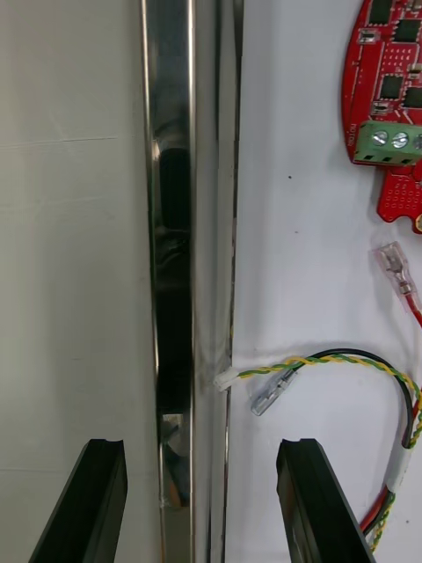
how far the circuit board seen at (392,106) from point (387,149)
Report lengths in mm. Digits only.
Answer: 18
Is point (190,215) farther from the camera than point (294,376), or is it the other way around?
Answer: point (294,376)
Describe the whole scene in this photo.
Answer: A shiny metal strip runs up the middle of the view, with a plain greyish surface on its left and a white surface on its right. On the right are part of a red circuit board with a green screw terminal and some coloured wires with connectors. Two dark gripper fingers reach in from the bottom edge.
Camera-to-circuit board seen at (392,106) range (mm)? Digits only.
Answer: 97
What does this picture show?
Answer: It shows two dark gripper fingers over a shiny metal strip, with loose wires and part of a red circuit board on a white surface to the right.
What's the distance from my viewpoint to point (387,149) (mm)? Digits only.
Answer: 88
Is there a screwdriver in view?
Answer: No, there is no screwdriver in view.
